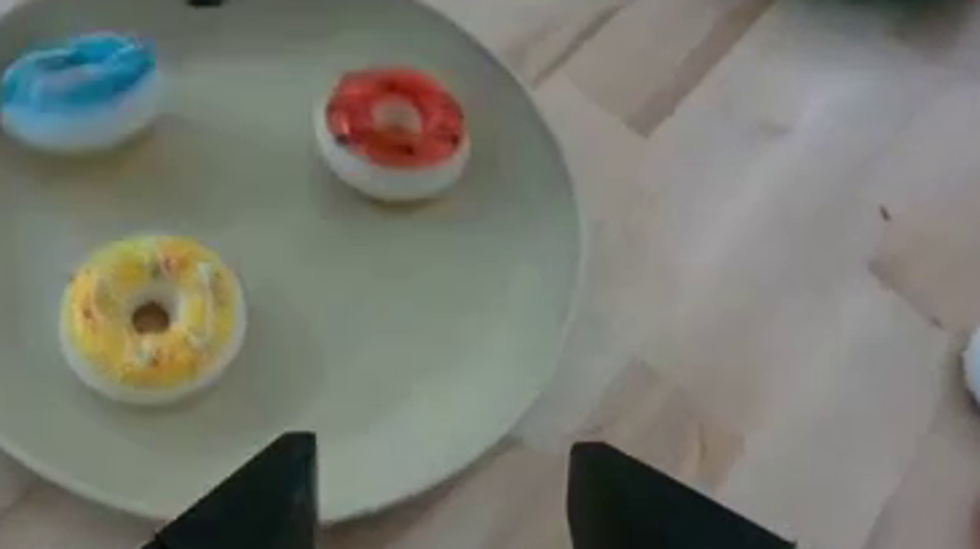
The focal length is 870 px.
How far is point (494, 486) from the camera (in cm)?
26.7
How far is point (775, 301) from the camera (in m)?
0.322
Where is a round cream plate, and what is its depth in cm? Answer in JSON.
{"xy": [408, 298], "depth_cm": 27.8}
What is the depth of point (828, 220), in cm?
34.6
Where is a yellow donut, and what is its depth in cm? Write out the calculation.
Pixel: (151, 303)
Edge pixels: (60, 320), (245, 320)
Size in the image = 245 - 60 = 185 px
Real size ≈ 5.0 cm
Depth = focal length * real size / size in the image = 870 * 5.0 / 185 = 23.5 cm
